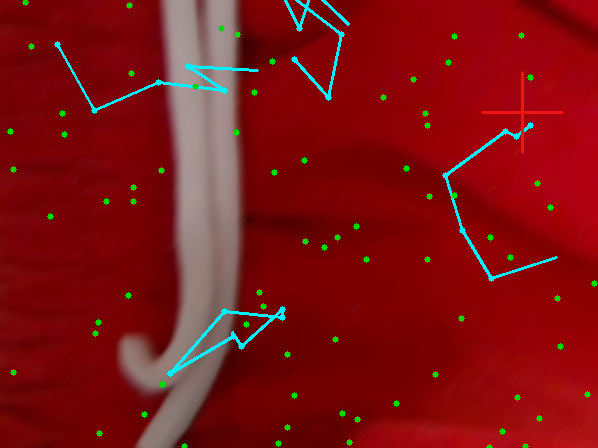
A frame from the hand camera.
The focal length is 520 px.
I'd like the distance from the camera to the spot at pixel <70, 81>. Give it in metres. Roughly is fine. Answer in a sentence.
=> The spot at pixel <70, 81> has a depth from the camera of 0.10 metres.
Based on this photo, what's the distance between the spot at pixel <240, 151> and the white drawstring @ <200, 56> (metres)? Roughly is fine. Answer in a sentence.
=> Measured in 3D, the distance from the spot at pixel <240, 151> to the white drawstring @ <200, 56> is 0.02 metres.
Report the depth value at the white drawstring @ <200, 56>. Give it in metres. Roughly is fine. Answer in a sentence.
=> Looking through the camera, the white drawstring @ <200, 56> is about 0.10 metres away.
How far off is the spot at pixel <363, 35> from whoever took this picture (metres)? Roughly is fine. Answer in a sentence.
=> The spot at pixel <363, 35> sits 0.10 metres from the camera.
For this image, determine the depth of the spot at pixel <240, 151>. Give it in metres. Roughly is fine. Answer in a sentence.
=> The depth of the spot at pixel <240, 151> is 0.11 metres.
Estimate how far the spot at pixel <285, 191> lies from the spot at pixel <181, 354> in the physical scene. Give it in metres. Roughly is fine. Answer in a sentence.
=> The distance separating the spot at pixel <181, 354> and the spot at pixel <285, 191> is roughly 0.04 metres.
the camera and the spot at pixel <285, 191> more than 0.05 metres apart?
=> yes
